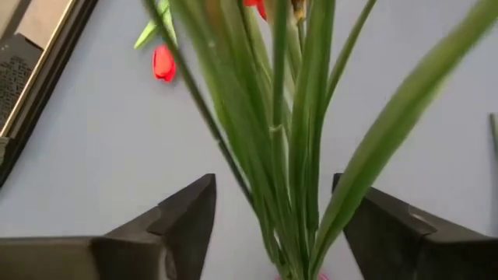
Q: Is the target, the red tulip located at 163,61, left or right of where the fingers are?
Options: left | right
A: left
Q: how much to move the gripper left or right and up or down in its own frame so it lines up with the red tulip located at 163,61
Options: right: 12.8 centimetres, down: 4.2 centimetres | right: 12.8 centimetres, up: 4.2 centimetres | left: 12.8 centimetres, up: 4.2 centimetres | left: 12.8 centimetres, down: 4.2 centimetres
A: left: 12.8 centimetres, up: 4.2 centimetres
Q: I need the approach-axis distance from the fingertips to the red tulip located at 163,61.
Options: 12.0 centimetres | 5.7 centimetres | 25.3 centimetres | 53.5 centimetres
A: 25.3 centimetres
